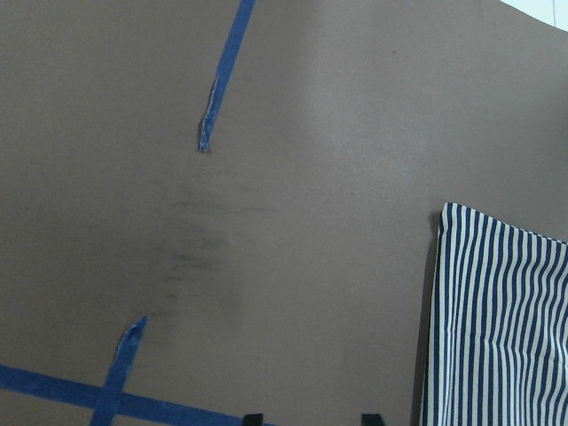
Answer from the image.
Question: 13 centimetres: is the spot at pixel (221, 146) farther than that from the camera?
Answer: yes

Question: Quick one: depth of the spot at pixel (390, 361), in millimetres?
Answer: I'd estimate 249 millimetres.

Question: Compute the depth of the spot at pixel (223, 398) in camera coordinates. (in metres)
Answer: Looks like 0.217 metres.

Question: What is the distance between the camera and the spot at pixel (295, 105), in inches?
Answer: I'd say 11.3 inches.

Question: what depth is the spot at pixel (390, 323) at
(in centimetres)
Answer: It's roughly 25.7 centimetres from the lens.

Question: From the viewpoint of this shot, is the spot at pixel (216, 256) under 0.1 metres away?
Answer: no

